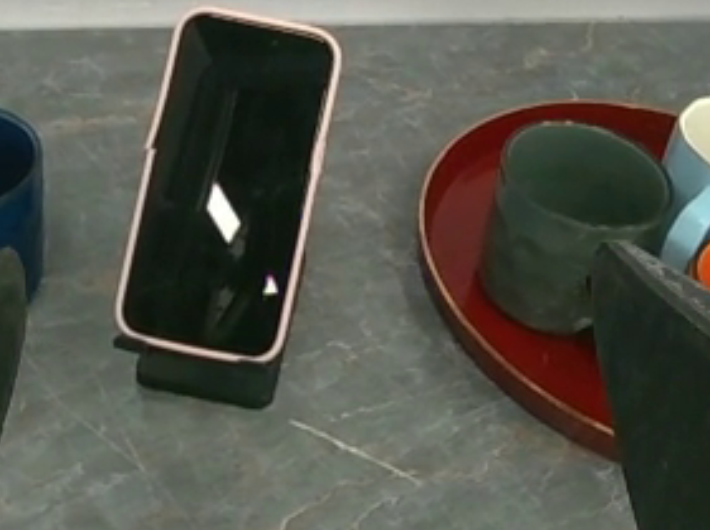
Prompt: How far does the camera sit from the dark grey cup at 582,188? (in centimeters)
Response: 56.3 cm

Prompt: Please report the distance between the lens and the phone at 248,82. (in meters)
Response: 0.437 m

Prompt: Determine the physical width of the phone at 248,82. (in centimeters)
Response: 7.3 cm

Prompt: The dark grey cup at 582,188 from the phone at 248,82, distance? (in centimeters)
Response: 22.7 cm

